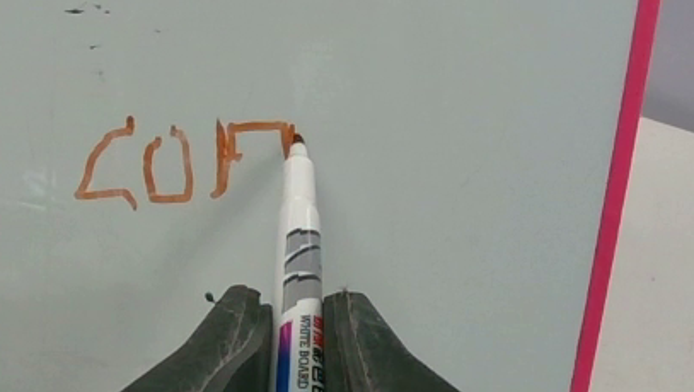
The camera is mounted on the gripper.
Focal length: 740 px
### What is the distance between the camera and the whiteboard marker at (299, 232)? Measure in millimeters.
That's 153 millimeters.

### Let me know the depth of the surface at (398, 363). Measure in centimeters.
Maybe 9.9 centimeters.

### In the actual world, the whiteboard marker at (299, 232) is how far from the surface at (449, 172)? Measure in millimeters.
73 millimeters or so.

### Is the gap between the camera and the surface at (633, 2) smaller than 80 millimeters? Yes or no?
no

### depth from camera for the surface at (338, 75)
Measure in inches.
The camera is 7.8 inches from the surface at (338, 75).

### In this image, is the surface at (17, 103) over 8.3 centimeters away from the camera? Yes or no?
yes

